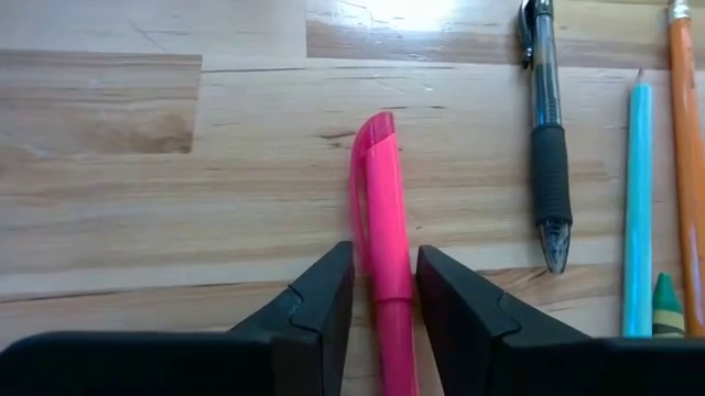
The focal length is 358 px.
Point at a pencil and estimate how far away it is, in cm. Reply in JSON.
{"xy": [688, 154], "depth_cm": 12.4}
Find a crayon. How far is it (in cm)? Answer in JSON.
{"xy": [664, 306], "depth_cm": 11.0}
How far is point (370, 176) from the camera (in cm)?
10.1
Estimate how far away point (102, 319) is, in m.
0.09
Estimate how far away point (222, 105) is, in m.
0.11
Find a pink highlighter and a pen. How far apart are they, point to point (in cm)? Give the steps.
Pink highlighter: pixel (381, 237), depth ≈ 9.6 cm
Pen: pixel (547, 143), depth ≈ 11.6 cm
Offset in the image plane ≈ 6.3 cm
Depth offset = 11.6 - 9.6 = 2.0 cm
Straight-line distance = sqrt(offset in the image plane^2 + depth offset^2) = sqrt(6.3^2 + 2.0^2) = 6.6 cm
